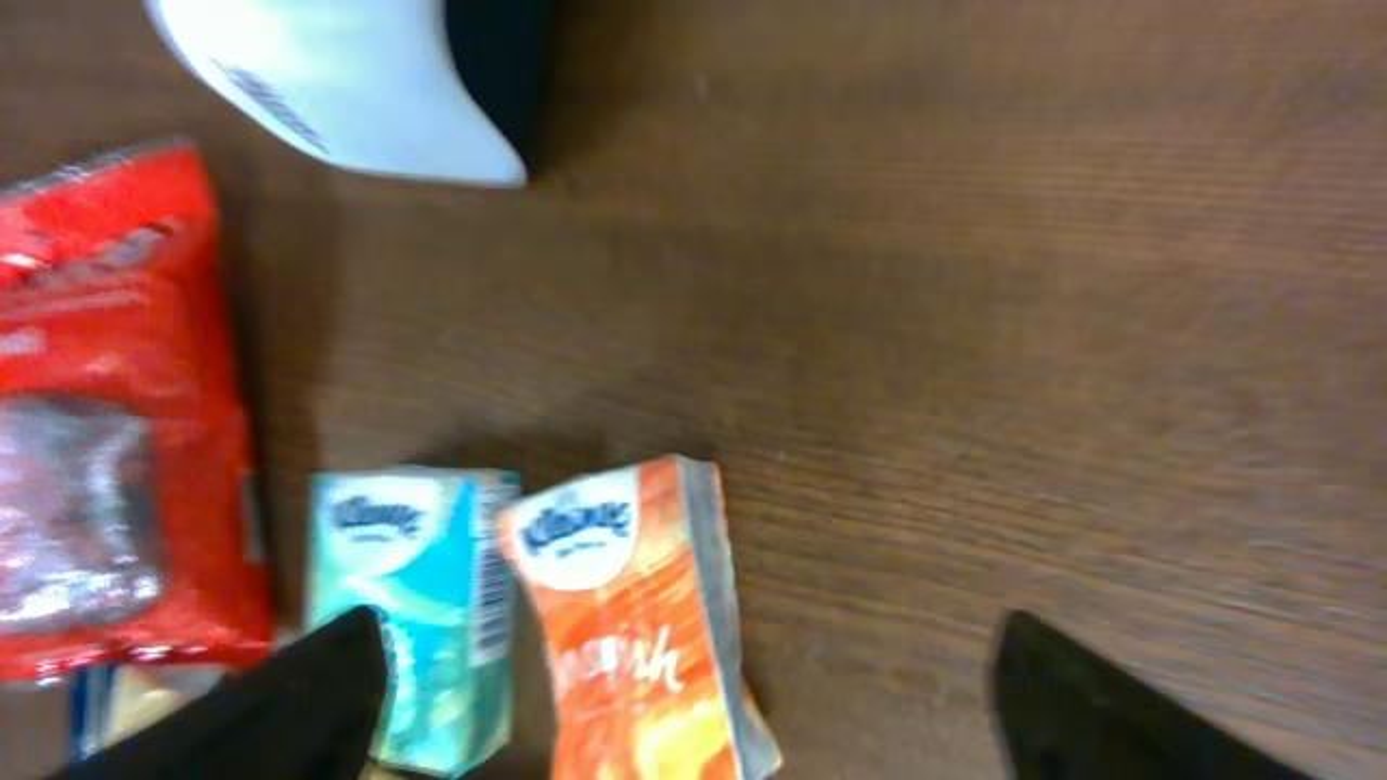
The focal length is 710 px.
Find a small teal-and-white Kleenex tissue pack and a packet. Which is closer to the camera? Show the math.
Small teal-and-white Kleenex tissue pack: pixel (406, 560), depth ≈ 17.6 cm
Packet: pixel (133, 570), depth ≈ 20.5 cm
Comparison: 17.6 < 20.5
Closer to the camera: small teal-and-white Kleenex tissue pack
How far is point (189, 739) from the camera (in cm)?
6.0
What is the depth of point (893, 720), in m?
0.164
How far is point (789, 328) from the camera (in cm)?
18.1
